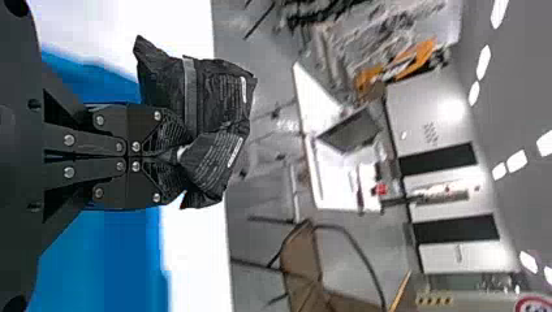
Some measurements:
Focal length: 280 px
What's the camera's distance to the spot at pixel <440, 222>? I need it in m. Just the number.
7.313

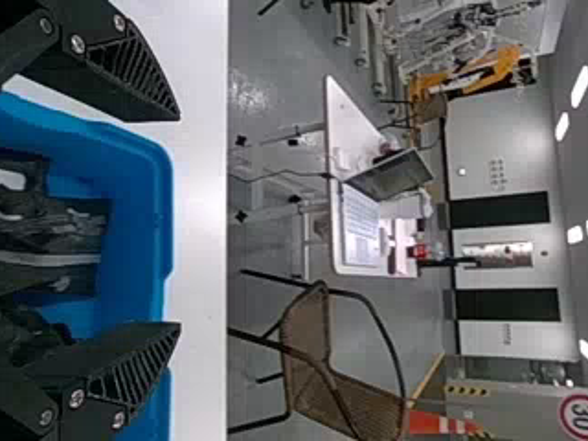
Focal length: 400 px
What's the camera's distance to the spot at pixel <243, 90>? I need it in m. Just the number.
2.114

